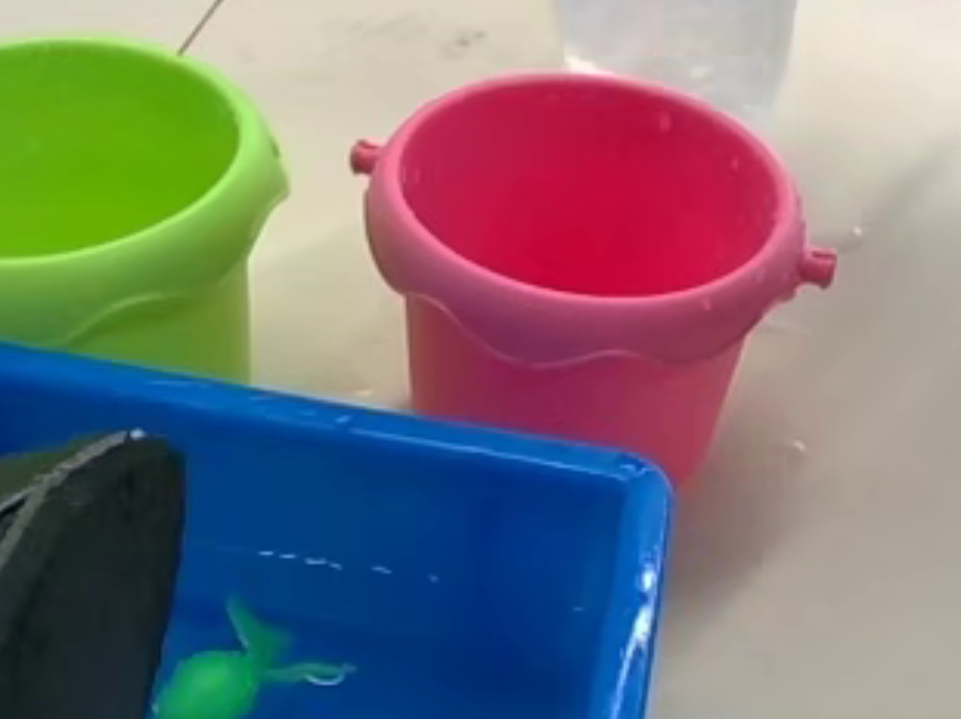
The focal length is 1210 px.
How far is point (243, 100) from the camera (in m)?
0.331
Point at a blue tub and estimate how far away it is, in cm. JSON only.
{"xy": [478, 565], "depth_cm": 26.5}
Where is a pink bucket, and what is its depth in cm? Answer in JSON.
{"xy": [587, 240], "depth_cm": 37.4}
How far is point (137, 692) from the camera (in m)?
0.089
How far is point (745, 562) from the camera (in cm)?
35.3
